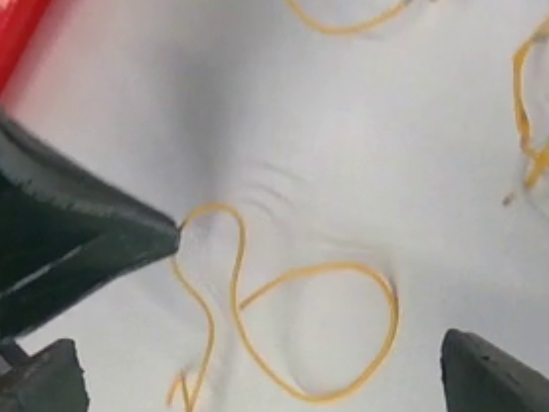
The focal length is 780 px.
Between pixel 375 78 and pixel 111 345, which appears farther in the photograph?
pixel 111 345

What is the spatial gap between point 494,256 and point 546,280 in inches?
0.67

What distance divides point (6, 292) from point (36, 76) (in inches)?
8.15

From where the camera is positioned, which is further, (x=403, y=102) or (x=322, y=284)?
(x=322, y=284)

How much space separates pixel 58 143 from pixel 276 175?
0.17 metres

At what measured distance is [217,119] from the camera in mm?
316

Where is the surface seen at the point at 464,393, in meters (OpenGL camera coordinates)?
(0.033, -0.033, -0.133)

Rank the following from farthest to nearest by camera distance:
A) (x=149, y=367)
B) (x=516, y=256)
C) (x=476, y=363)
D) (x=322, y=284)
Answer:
(x=149, y=367) → (x=322, y=284) → (x=516, y=256) → (x=476, y=363)

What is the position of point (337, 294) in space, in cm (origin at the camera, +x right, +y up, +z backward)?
(2.2, -3.1, -26.6)

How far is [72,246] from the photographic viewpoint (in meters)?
0.27

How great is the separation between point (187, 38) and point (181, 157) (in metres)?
0.05

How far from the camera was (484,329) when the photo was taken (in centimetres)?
22.4

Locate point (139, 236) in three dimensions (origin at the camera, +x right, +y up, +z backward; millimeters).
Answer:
(-49, -11, -282)

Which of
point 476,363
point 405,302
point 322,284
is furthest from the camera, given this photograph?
point 322,284

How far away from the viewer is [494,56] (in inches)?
8.87

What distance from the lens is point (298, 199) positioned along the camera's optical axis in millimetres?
281

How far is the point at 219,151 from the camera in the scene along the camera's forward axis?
31.5cm

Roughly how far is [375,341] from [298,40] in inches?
4.39

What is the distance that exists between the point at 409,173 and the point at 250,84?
0.09m

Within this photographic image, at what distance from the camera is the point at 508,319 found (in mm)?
218

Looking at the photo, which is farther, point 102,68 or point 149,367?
point 102,68

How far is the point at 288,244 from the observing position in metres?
0.28

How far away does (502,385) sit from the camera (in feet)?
0.37
